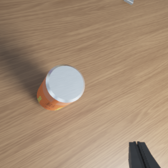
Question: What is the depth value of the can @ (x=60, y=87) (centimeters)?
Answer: Approx. 30.7 centimeters

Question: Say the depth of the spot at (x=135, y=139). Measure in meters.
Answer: Approx. 0.468 meters

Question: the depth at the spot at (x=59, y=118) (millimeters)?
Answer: Approx. 416 millimeters

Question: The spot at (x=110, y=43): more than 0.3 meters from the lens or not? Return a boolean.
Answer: True

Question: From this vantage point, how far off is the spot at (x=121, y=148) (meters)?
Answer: Approx. 0.449 meters

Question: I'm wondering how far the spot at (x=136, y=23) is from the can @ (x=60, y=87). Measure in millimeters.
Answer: Approx. 378 millimeters

